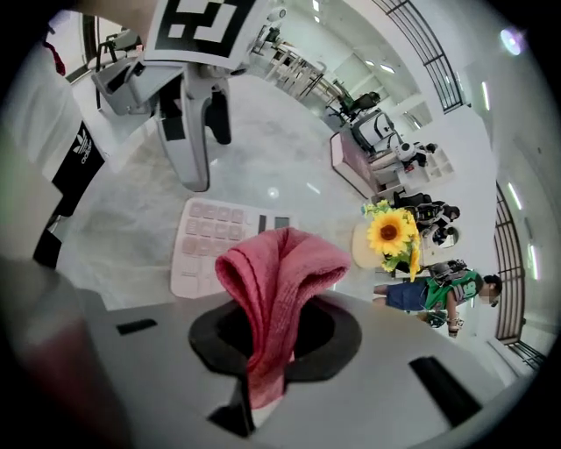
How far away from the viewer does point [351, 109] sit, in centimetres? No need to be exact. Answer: 197 cm, roughly.
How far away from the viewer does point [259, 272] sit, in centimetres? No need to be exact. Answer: Maybe 7 cm.
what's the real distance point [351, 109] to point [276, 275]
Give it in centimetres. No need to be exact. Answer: Straight line: 324 cm.
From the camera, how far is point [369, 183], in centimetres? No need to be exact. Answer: It's roughly 38 cm from the lens.
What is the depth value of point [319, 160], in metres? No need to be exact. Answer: It's 0.33 m away.
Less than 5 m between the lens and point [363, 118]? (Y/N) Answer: Y.
